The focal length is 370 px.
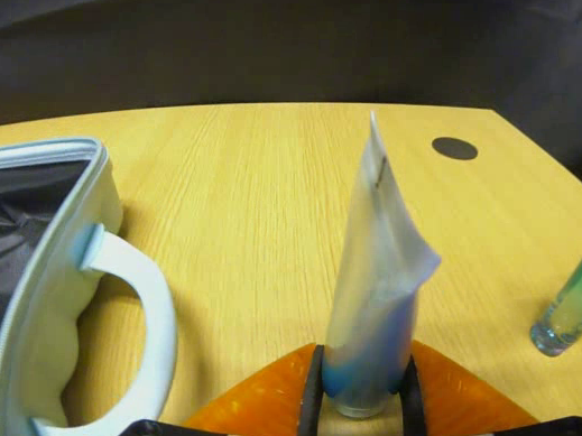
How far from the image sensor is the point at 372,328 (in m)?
0.092

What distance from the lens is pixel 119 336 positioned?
0.181 m

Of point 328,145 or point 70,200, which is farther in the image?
point 328,145

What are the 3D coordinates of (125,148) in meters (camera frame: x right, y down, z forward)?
(-0.186, -0.081, 0.355)

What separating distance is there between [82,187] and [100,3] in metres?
0.330

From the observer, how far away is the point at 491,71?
1.339ft

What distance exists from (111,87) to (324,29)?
0.290 m

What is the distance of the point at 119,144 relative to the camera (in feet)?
1.194

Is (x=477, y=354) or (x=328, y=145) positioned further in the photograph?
(x=328, y=145)

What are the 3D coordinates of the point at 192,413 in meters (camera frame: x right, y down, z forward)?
(-0.053, 0.106, 0.145)

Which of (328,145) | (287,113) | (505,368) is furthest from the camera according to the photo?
(287,113)

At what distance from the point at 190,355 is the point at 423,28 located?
18.15 inches

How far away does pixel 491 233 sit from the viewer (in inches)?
9.28

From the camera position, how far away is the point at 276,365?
126 millimetres

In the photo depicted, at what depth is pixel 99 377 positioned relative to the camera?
6.22 inches

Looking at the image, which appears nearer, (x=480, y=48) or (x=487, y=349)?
(x=487, y=349)

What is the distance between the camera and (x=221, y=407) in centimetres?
9.7

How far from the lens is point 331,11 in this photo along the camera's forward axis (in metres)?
0.356

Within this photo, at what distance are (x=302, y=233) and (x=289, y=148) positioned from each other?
135mm

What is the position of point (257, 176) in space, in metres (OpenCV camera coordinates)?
(-0.030, -0.040, 0.307)

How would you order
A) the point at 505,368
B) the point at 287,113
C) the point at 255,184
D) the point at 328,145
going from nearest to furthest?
1. the point at 505,368
2. the point at 255,184
3. the point at 328,145
4. the point at 287,113

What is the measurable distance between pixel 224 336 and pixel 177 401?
50 millimetres

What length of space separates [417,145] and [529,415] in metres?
0.327
